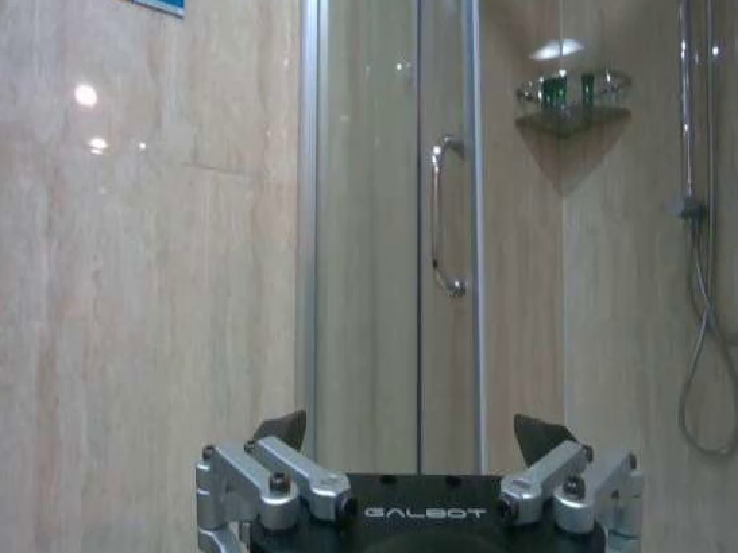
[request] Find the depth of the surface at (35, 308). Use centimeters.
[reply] ~71.9 cm
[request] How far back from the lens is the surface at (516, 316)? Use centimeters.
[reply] ~123.6 cm
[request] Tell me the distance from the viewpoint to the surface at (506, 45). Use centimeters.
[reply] ~127.5 cm
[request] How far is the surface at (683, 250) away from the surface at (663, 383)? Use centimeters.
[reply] ~25.8 cm
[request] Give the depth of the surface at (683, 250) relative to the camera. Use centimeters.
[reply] ~105.3 cm
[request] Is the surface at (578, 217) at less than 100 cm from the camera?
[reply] No
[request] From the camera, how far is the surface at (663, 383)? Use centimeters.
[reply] ~108.1 cm
